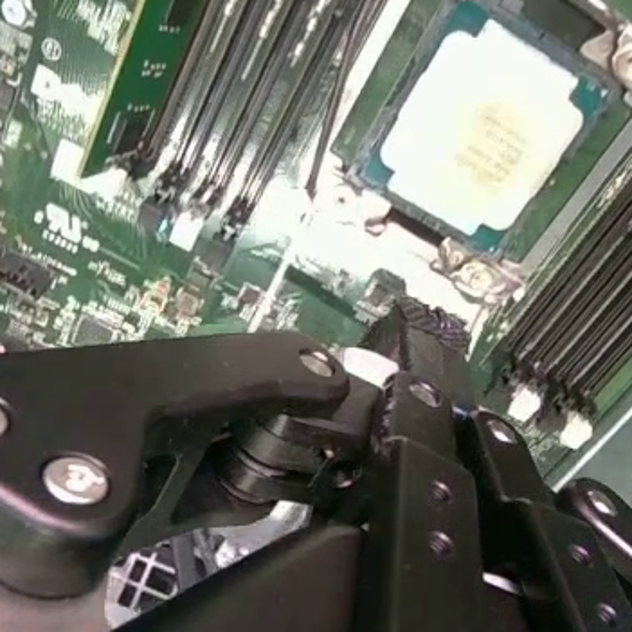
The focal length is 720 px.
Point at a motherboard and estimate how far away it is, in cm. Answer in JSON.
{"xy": [116, 206], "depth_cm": 21.4}
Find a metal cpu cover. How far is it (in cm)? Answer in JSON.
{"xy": [492, 110], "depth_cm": 18.5}
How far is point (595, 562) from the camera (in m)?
0.094
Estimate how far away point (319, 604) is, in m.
0.074
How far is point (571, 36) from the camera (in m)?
0.180
